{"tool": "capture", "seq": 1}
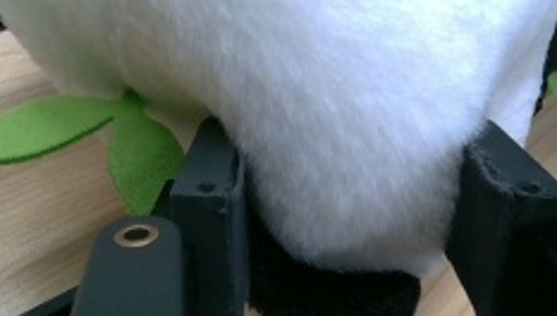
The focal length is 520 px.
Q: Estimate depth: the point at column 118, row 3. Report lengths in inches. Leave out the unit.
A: 3.4
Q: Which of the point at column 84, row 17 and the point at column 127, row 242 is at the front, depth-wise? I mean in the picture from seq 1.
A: point at column 127, row 242
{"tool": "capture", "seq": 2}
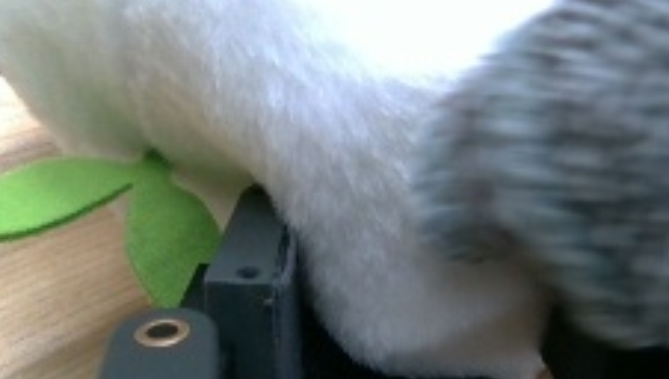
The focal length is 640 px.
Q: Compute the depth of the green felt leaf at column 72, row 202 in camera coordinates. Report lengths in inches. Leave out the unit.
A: 4.1
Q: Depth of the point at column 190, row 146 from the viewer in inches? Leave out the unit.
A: 3.9
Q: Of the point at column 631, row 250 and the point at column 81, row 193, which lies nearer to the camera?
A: point at column 631, row 250
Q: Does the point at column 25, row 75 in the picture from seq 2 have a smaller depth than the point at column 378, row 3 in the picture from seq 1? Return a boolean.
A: False
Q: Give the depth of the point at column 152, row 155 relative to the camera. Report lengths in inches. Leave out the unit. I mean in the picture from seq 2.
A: 4.3
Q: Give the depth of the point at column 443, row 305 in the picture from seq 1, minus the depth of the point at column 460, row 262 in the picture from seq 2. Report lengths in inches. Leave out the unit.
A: 3.0
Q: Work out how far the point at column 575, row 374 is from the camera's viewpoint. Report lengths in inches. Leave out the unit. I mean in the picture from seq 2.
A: 3.1
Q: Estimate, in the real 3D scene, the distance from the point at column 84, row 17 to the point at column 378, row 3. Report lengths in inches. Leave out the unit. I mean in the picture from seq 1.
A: 2.0
